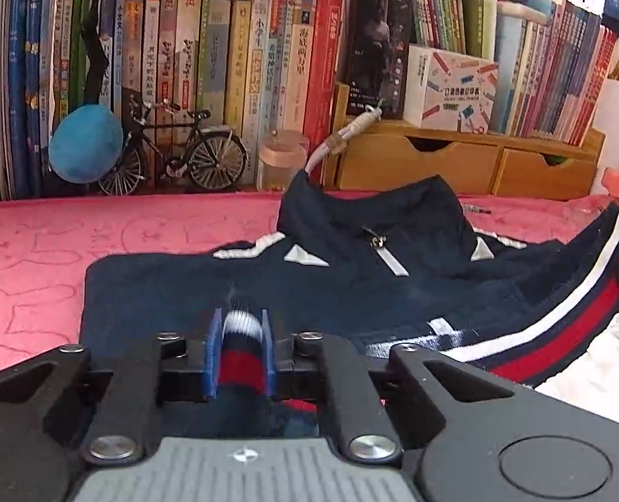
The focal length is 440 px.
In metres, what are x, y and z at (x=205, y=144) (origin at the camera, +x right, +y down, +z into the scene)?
(-0.109, -0.112, 0.447)

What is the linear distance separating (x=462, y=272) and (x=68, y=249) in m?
0.332

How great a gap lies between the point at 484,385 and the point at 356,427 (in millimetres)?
32

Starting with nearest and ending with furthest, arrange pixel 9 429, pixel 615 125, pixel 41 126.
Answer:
pixel 9 429 < pixel 41 126 < pixel 615 125

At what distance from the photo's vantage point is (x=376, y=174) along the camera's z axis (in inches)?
20.10

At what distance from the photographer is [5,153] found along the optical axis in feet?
1.150

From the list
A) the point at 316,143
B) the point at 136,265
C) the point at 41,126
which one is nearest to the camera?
the point at 136,265

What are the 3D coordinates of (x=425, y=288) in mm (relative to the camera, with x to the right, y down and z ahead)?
(89, 29, 330)

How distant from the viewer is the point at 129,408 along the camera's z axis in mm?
69

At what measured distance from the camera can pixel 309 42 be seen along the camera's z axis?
446 millimetres

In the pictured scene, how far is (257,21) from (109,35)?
6.14 inches

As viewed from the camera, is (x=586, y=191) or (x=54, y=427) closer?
(x=54, y=427)

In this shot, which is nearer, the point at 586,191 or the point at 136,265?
the point at 136,265

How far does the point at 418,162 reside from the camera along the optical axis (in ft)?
1.708

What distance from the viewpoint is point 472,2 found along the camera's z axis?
518mm

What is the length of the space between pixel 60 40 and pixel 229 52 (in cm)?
18.4

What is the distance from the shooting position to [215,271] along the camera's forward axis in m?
0.295

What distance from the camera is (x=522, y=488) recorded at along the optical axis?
0.167 ft

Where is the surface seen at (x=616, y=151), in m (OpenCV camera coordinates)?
(0.519, -0.147, 0.597)

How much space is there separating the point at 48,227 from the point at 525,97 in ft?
2.018

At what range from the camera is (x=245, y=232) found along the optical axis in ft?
1.334

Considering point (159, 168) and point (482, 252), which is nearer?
point (482, 252)

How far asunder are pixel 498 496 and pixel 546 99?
27.32 inches
